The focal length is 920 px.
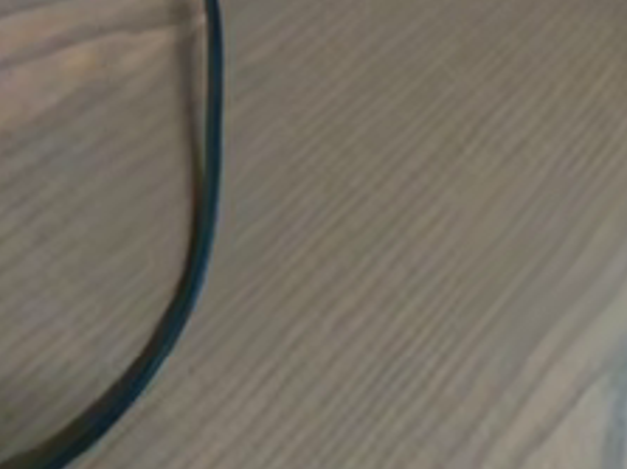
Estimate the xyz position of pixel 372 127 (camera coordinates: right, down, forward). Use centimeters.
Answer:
(2.2, -3.6, 32.2)

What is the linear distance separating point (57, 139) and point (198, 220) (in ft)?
0.141

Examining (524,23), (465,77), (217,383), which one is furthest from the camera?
(524,23)

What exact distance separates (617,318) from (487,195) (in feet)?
0.219

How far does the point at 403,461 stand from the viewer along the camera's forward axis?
26.1 cm

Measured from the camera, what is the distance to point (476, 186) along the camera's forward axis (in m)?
0.330

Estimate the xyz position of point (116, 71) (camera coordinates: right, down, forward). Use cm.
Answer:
(-5.6, -4.7, 28.9)

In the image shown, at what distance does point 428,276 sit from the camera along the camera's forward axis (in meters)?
0.299

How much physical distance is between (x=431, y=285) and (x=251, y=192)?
0.211 feet

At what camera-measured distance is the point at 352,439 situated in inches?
10.16

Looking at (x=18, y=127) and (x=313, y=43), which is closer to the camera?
(x=18, y=127)

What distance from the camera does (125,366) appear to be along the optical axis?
0.799 ft

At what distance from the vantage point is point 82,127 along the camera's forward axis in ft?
0.903

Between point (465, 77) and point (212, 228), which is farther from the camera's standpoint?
point (465, 77)

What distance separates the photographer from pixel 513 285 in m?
0.313

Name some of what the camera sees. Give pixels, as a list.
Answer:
- loose black cable (209, 99)

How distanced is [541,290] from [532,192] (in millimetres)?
43

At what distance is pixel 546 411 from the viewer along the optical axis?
0.292 metres
